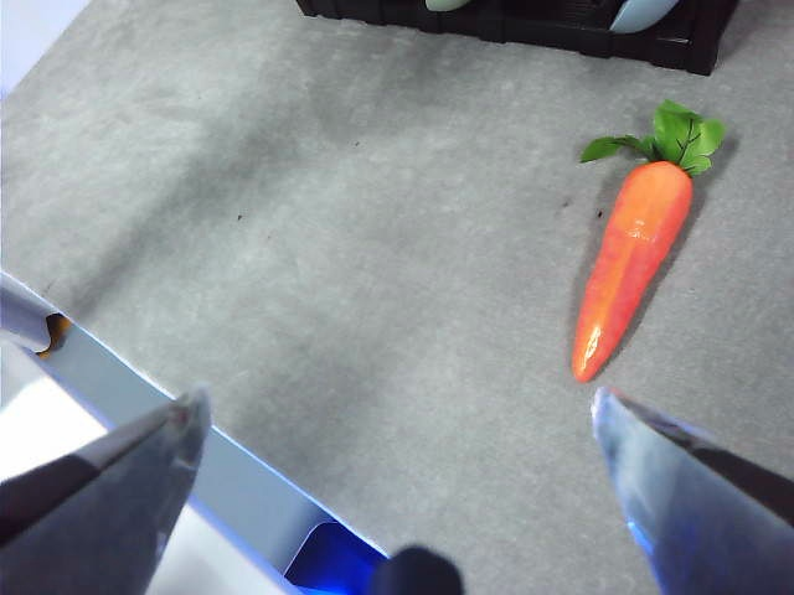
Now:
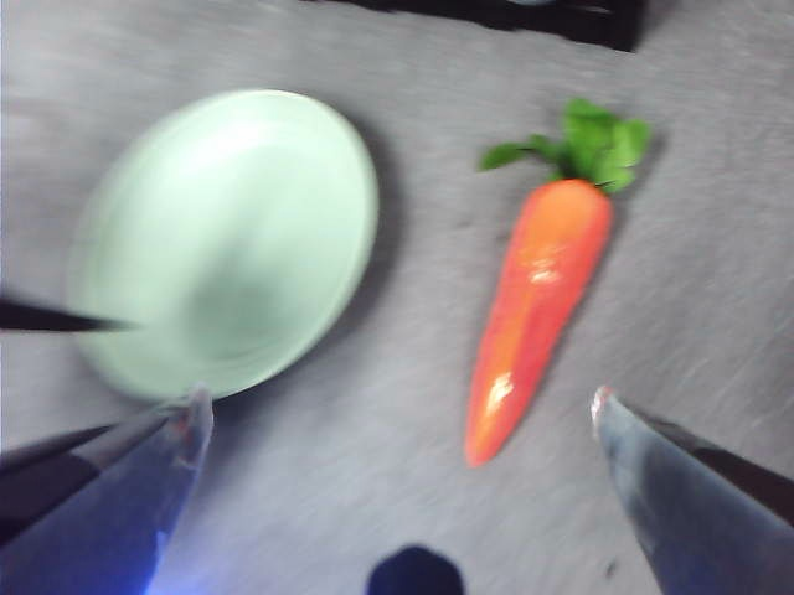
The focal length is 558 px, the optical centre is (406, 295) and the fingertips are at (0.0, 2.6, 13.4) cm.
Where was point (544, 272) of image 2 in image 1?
[639, 232]
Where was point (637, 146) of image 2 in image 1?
[715, 140]
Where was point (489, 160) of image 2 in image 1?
[589, 152]
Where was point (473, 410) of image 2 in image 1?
[578, 340]
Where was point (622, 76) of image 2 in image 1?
[699, 93]
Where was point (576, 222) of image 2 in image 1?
[665, 195]
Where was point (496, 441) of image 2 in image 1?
[598, 364]
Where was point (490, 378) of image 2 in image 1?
[593, 314]
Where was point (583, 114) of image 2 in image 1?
[672, 111]
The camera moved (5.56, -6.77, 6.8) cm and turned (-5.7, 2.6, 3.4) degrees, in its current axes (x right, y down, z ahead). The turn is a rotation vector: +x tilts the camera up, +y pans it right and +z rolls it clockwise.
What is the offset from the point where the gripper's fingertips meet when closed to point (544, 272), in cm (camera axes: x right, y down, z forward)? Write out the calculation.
Match in image 1: (639, 232)
Lens distortion: small
Without the rotation = (639, 232) rotated by (5.7, -2.6, -3.4) degrees = (608, 164)
Shift in y = 164 − 272 = -108 px
Pixels from centre = 164 − 295 = -131 px
Depth = (focal length × move down − pixels from centre × move ahead) ÷ shift = (558 × (-6.77) − (-131) × 6.8) ÷ (-108) = (-3777.66 − (-890.8)) ÷ (-108) = -2886.86 ÷ (-108) = 26.7 cm
Right of the camera = (x − centre x) × depth ÷ focal length = (544 − 406) × 26.7 ÷ 558 = 6.6 cm
Down from the camera = (y − centre y) × depth ÷ focal length = (272 − 295) × 26.7 ÷ 558 = -1.1 cm
From the fingertips = (right, down, depth) − fingertips = (6.6, -1.1, 26.7) − (0.0, 2.6, 13.4) = (6.6, -3.7, 13.3) cm
Between the fingers? no
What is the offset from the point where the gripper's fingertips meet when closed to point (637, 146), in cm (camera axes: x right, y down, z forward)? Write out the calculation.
Match in image 1: (715, 140)
Lens distortion: small
Without the rotation = (715, 140) rotated by (5.7, -2.6, -3.4) degrees = (681, 65)
Shift in y = 65 − 146 = -81 px
Pixels from centre = 65 − 295 = -230 px
Depth = (focal length × move down − pixels from centre × move ahead) ÷ shift = (558 × (-6.77) − (-230) × 6.8) ÷ (-81) = (-3777.66 − (-1564)) ÷ (-81) = -2213.66 ÷ (-81) = 27.3 cm
Right of the camera = (x − centre x) × depth ÷ focal length = (637 − 406) × 27.3 ÷ 558 = 11.3 cm
Down from the camera = (y − centre y) × depth ÷ focal length = (146 − 295) × 27.3 ÷ 558 = -7.3 cm
From the fingertips = (right, down, depth) − fingertips = (11.3, -7.3, 27.3) − (0.0, 2.6, 13.4) = (11.3, -9.9, 13.9) cm
Between the fingers? no
